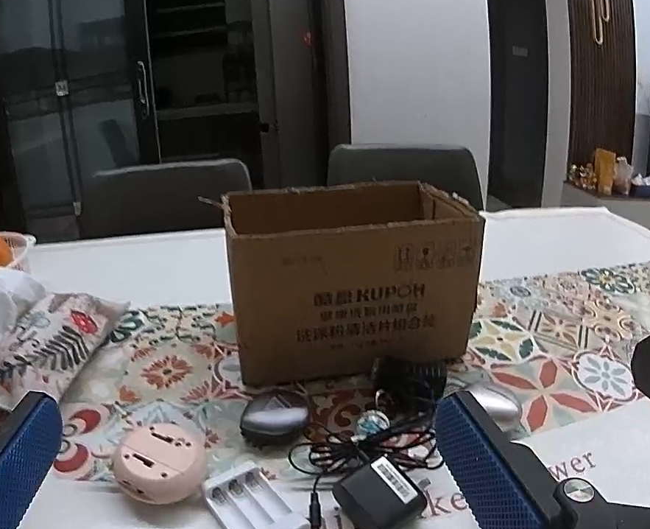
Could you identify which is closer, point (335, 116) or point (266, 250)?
point (266, 250)

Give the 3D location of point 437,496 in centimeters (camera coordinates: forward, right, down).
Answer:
(29.6, 8.9, 16.8)

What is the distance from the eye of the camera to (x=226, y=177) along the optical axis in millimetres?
878

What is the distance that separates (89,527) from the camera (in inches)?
9.87

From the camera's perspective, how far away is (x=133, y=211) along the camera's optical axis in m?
0.851

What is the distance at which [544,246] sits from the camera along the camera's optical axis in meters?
0.743

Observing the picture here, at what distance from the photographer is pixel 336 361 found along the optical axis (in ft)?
1.359

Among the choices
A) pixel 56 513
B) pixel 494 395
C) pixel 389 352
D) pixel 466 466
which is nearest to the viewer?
pixel 466 466

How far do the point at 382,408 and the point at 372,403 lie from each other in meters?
0.011

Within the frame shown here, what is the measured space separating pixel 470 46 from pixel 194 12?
2.320 metres

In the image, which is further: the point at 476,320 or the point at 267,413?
the point at 476,320

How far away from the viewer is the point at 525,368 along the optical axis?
43.6cm

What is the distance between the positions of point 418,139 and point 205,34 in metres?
2.228

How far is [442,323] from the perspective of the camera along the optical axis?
422mm

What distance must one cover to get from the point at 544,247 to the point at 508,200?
3093mm

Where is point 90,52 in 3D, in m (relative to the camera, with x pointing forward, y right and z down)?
(1.411, -0.855, -0.816)

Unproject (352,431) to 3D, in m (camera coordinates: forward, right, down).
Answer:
(0.362, 0.026, 0.139)

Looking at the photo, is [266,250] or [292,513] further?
[266,250]

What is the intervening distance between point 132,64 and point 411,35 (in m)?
1.039

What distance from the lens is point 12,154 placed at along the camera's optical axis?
1490mm

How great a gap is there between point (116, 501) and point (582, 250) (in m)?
0.791

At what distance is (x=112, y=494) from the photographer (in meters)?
0.282

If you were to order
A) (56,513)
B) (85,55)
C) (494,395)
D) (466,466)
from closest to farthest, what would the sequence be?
(466,466), (56,513), (494,395), (85,55)
